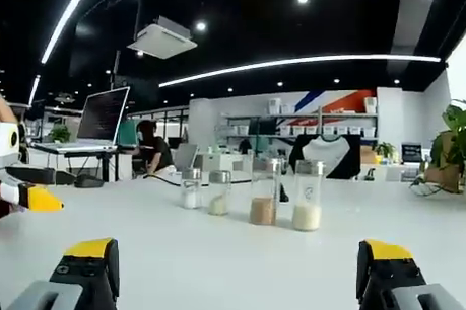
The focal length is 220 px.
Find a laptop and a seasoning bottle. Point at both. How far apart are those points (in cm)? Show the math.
Laptop: pixel (104, 106), depth ≈ 77.0 cm
Seasoning bottle: pixel (266, 170), depth ≈ 36.6 cm
Gap across the image ≈ 64.9 cm
Depth gap = 77.0 - 36.6 = 40.4 cm
Total distance = √(gap across the image² + depth gap²) = √(64.9² + 40.4²) = 76.4 cm
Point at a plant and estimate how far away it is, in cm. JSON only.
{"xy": [61, 135], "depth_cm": 233.3}
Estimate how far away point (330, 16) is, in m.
2.519
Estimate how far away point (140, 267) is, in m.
0.191
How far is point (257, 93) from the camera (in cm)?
586.4
